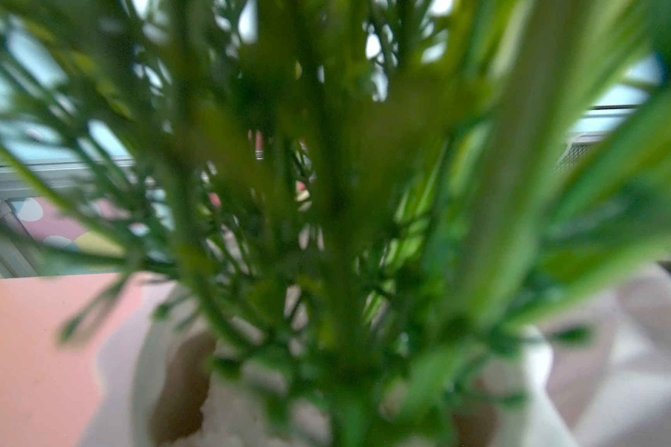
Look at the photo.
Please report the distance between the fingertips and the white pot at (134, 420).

0.056 m.

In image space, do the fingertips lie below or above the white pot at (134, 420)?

Above.

